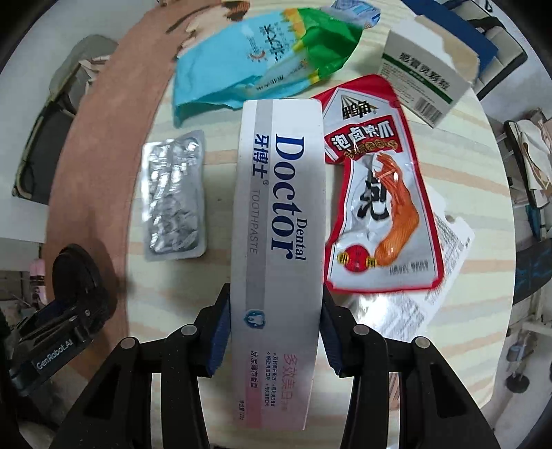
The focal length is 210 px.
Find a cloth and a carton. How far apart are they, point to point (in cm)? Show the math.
Cloth: at (92, 189), depth ≈ 17.0 cm
Carton: at (280, 180), depth ≈ 9.7 cm
Difference across the image ≈ 20.7 cm
Depth difference = 17.0 − 9.7 = 7.3 cm
Total distance = √(difference across the image² + depth difference²) = √(20.7² + 7.3²) = 21.9 cm
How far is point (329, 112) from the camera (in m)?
0.142
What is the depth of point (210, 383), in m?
0.133
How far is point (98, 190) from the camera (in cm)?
16.8
